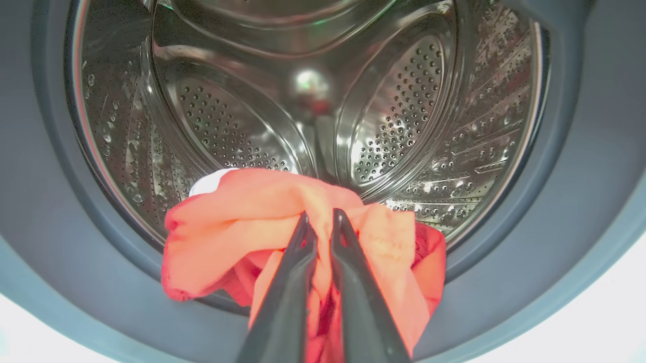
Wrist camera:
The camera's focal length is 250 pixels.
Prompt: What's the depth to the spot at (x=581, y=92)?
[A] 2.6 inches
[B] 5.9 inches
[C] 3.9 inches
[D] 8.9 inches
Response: [C]

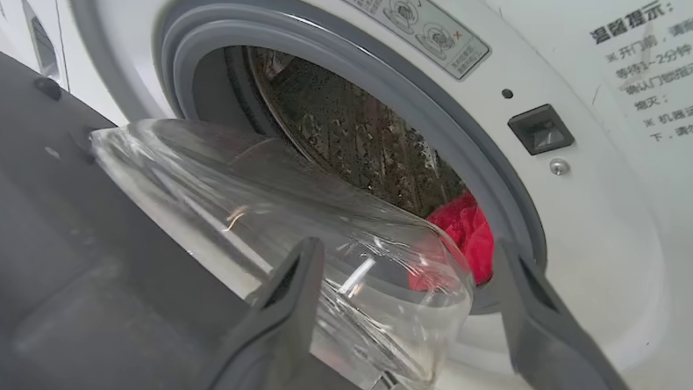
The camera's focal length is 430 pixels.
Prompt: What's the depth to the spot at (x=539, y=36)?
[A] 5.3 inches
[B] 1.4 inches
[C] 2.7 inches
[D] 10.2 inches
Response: [A]

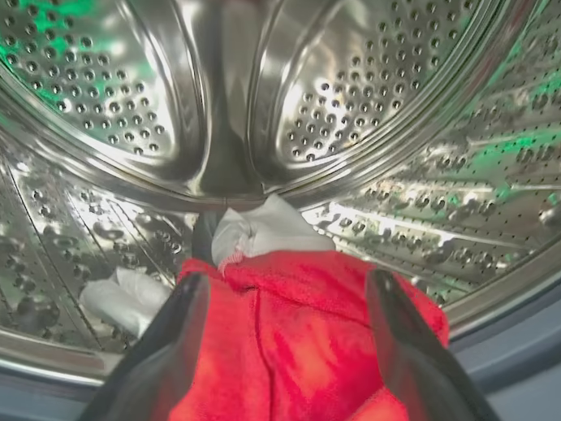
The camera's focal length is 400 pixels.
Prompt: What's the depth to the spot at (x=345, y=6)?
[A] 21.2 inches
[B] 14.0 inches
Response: [B]

